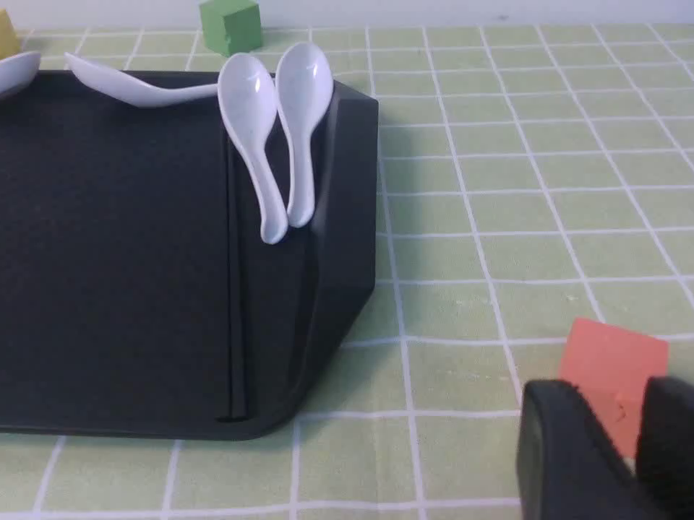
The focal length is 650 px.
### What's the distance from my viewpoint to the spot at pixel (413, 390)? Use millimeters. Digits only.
285

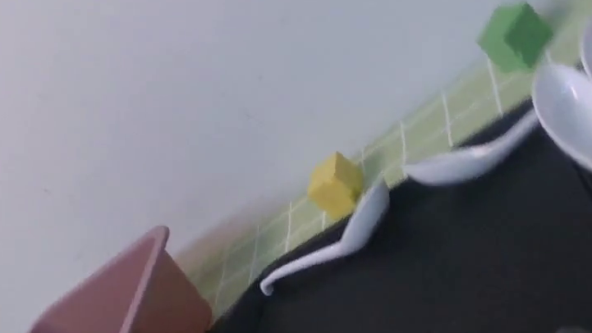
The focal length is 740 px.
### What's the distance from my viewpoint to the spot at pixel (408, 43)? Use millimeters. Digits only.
640

